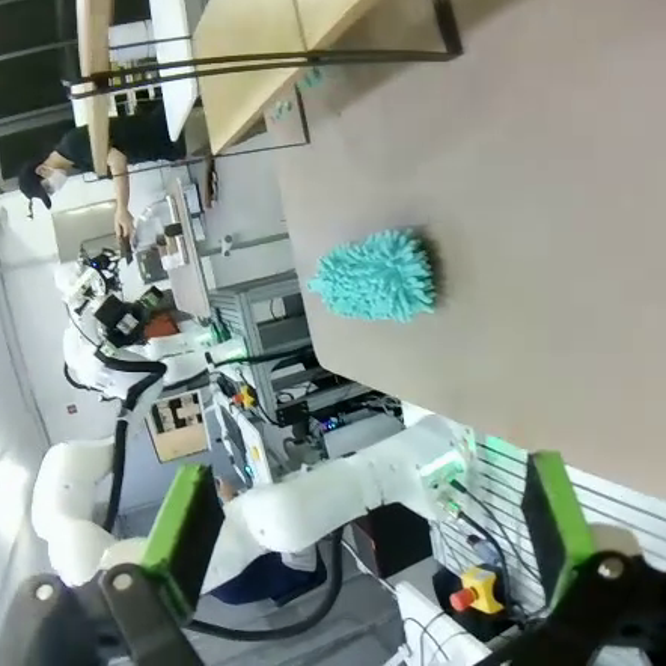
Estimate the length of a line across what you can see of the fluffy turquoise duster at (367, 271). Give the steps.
Real size ≈ 10.4 cm
Opposite edges: (357, 243), (384, 318)
Apparent size = sqrt((384 - 357)^2 + (318 - 243)^2) = 80 px
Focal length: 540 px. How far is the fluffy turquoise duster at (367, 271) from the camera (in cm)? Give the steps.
Depth = focal length * real size / apparent size = 540 * 10.4 / 80 = 70.2 cm
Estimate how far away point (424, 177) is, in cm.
60.1
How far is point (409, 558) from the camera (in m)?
2.198
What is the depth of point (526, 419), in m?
0.545
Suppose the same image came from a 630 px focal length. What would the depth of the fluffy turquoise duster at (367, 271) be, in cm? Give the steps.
Depth = focal length * real size / apparent size = 630 * 10.4 / 80 = 81.9 cm
